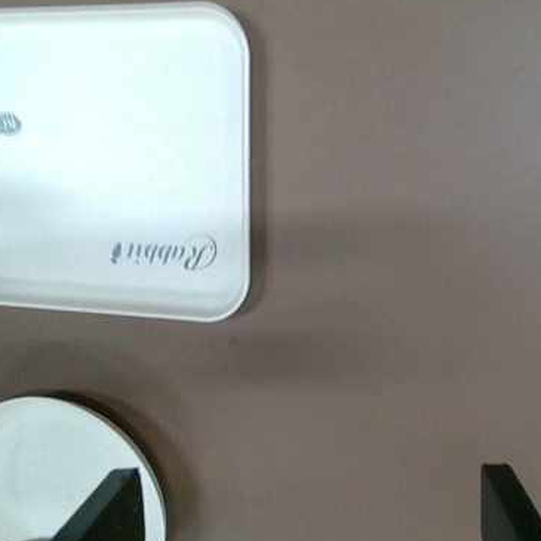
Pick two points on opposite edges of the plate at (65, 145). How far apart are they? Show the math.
Physical size: about 22.4 cm
Edge pixels: (61, 8), (61, 309)
Size in the image = 309 - 8 = 301 px
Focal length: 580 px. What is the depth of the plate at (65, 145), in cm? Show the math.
Depth = focal length * physical size / size in the image = 580 * 22.4 / 301 = 43.2 cm
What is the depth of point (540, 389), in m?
0.39
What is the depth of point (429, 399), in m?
0.41
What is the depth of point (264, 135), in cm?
39.8
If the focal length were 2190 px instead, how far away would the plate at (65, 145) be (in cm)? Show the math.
Depth = focal length * physical size / size in the image = 2190 * 22.4 / 301 = 163.0 cm
